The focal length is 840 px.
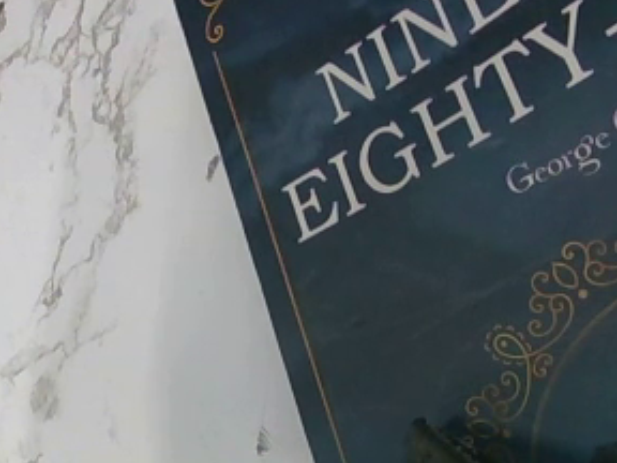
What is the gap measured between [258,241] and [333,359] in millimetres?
32

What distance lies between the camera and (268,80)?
0.189 m

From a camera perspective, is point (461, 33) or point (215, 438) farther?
point (215, 438)

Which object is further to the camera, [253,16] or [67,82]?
[67,82]

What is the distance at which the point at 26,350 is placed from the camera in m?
0.245

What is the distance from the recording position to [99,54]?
0.810ft

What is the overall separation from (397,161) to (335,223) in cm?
1.7

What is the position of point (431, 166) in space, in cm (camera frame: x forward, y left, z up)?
(16.4, -2.2, 1.2)

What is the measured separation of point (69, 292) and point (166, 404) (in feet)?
0.166

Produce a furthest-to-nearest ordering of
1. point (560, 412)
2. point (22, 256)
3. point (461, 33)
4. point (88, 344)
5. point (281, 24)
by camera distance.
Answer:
1. point (22, 256)
2. point (88, 344)
3. point (281, 24)
4. point (461, 33)
5. point (560, 412)

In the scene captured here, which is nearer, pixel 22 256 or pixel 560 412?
pixel 560 412

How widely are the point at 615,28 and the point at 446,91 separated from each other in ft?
0.097

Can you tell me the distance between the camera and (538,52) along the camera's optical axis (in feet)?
0.510

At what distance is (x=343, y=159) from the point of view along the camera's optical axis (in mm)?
175

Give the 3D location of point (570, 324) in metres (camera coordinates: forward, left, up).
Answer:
(0.145, -0.043, -0.016)

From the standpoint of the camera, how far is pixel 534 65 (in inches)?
6.13

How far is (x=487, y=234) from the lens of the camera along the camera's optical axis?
15.6cm

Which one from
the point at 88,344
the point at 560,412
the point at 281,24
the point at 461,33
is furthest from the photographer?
the point at 88,344

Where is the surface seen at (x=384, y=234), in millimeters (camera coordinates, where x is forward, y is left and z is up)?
(167, -14, -1)

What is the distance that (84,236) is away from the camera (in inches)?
9.39

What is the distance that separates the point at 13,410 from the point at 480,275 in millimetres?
156

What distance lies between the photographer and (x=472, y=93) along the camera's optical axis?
16.1 centimetres

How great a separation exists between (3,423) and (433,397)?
15.0 cm
